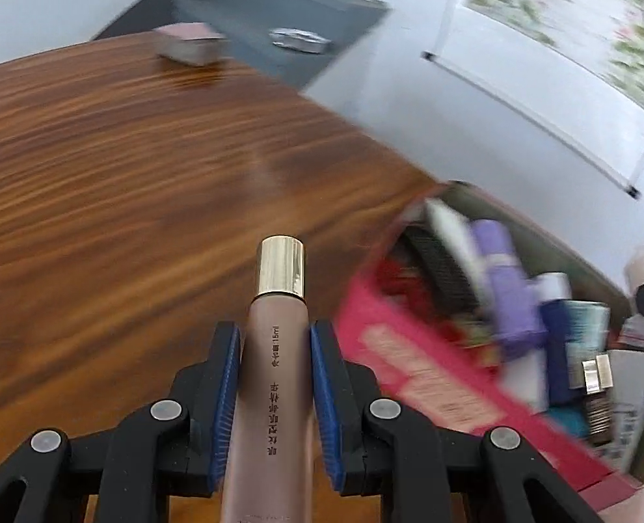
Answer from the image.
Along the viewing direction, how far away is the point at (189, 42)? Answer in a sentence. Looking through the camera, the point at (189, 42) is about 49.9 cm away.
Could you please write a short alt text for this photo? A black gripper with blue pads around a pinkish tube with a gold cap, above a wooden table beside a full red box.
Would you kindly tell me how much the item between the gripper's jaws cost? I'm sorry, but the photo can't tell me what it cost.
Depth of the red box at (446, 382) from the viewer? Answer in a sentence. The estimated depth of the red box at (446, 382) from the camera is 20.0 cm.
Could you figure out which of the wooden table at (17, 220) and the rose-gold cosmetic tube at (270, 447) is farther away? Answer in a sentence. Between the wooden table at (17, 220) and the rose-gold cosmetic tube at (270, 447), the more distant from the lens is the wooden table.
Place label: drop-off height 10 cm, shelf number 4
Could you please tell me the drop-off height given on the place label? The drop-off height on the label is 10 cm.
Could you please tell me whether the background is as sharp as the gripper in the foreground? No, the background looks noticeably blurrier than the gripper.
